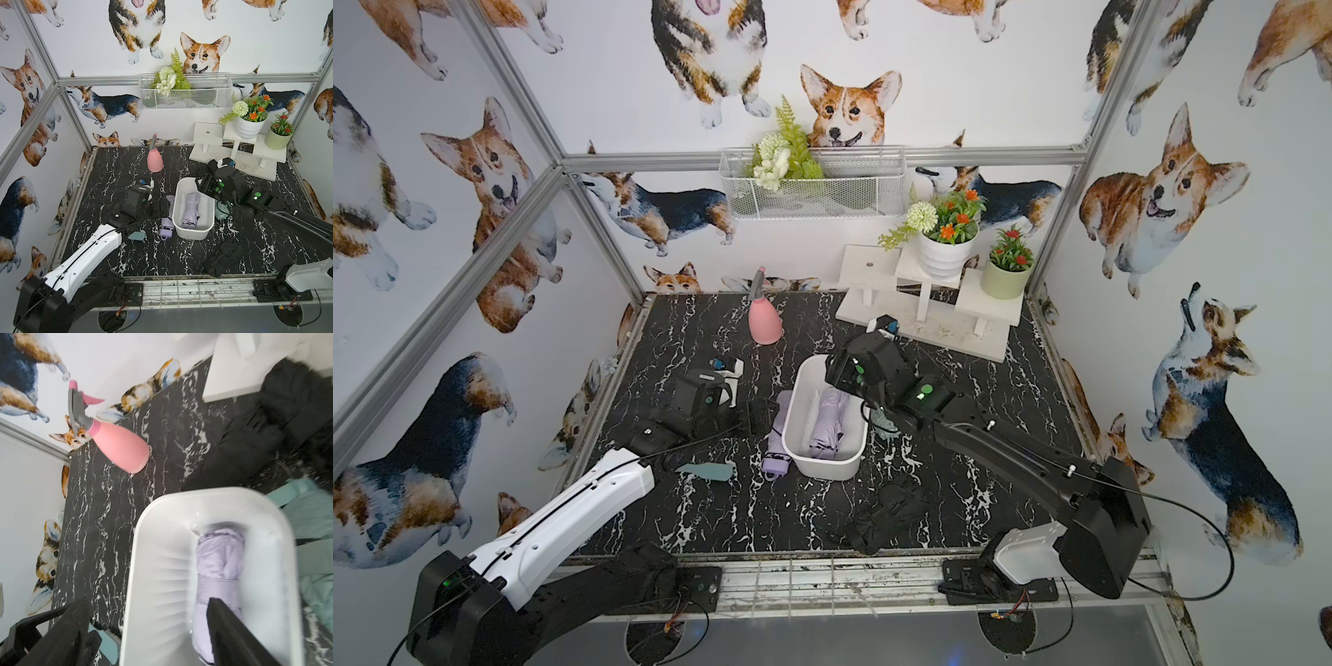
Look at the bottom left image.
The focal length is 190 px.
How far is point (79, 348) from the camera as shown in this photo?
417mm

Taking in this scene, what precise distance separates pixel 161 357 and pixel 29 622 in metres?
0.545

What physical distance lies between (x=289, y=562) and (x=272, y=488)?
0.173 metres

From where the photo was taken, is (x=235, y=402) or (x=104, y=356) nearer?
(x=235, y=402)

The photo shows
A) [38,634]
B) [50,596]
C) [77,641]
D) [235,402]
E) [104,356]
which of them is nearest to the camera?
[77,641]

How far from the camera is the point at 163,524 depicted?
0.255 metres

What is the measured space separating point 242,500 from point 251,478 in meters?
0.139

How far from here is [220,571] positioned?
0.820 feet

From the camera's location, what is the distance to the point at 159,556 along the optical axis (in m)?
0.254

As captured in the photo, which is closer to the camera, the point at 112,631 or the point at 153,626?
the point at 153,626

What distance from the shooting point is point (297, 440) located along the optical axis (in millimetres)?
258

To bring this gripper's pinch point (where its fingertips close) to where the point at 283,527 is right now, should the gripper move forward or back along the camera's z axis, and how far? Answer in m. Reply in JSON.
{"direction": "forward", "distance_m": 0.060}

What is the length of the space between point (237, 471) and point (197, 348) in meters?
0.332

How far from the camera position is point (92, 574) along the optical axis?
469mm

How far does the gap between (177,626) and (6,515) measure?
0.606 metres

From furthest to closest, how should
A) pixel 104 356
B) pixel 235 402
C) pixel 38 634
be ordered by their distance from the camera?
pixel 104 356, pixel 235 402, pixel 38 634

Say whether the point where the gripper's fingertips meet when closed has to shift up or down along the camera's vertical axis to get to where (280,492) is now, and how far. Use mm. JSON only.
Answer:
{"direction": "up", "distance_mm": 60}

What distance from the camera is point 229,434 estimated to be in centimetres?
29.4

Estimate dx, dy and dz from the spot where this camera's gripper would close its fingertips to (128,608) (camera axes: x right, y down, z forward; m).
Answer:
(-0.036, 0.067, 0.119)

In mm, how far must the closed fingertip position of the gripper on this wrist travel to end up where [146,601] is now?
155

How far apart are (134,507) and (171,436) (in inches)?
6.99

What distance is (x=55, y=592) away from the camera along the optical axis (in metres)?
0.544

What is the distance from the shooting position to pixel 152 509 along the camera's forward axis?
0.778 feet

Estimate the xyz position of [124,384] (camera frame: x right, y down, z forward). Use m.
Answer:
(-0.119, -0.296, 0.506)

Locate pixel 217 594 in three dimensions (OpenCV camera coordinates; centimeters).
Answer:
(6.3, 11.2, 24.3)

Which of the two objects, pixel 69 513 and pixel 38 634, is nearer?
pixel 38 634

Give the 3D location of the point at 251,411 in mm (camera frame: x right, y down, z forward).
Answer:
(119, -118, 281)
